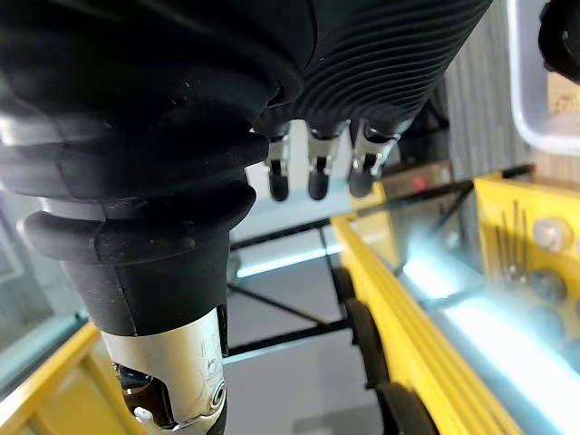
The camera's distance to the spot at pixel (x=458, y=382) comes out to 31cm.
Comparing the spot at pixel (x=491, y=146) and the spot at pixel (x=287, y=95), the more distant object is the spot at pixel (x=491, y=146).
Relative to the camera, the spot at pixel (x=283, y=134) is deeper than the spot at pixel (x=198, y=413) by 6cm.
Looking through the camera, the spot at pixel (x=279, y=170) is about 17cm away.
